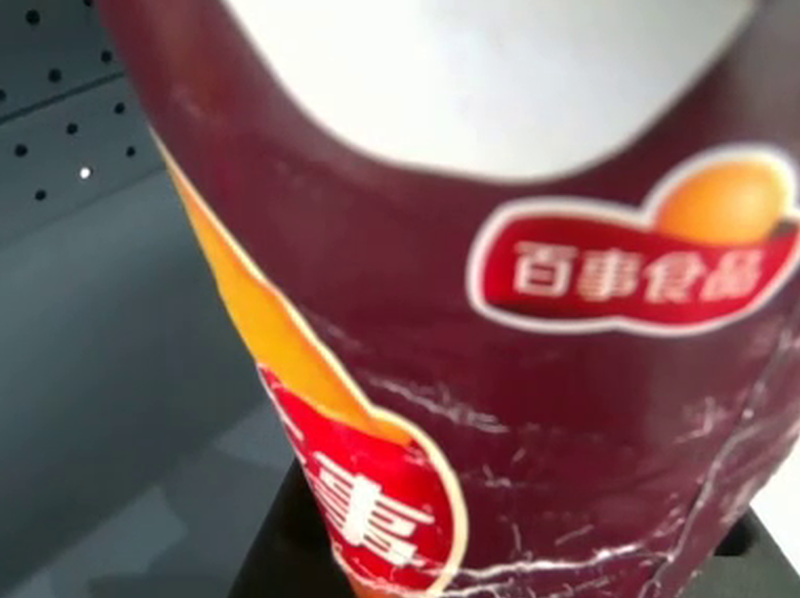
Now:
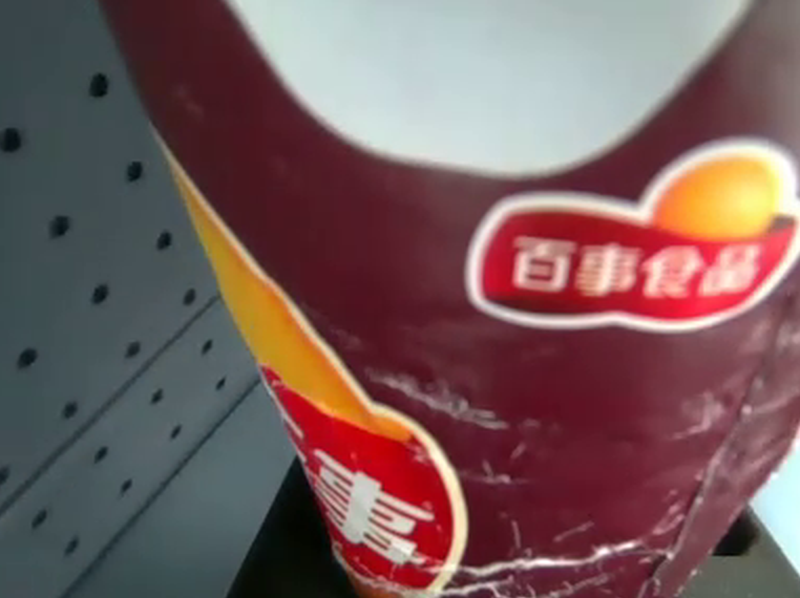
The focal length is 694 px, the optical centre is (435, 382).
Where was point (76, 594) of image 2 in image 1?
[125, 188]
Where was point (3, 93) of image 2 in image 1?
out of view
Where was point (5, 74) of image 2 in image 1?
out of view
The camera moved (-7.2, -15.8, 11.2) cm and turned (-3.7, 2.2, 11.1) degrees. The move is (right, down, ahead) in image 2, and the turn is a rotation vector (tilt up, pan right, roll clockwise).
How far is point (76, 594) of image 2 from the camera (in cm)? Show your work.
Same point in image 1: (125, 188)
Lens distortion: small
Without the rotation = (125, 188) rotated by (3.7, -2.2, -11.1) degrees = (49, 204)
Disparity in y = 204 - 594 = -390 px
Pixels from centre = 204 - 382 = -178 px
Depth = (focal length * move down - pixels from centre * move ahead) / disparity = (694 * (-15.8) - (-178) * 11.2) / (-390) = (-10965.2 - (-1993.6)) / (-390) = -8971.6 / (-390) = 23.0 cm
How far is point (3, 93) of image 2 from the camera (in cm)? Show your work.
Same point in image 1: out of view, so can't triangulate
Depth by eye ≈ 13.9 cm
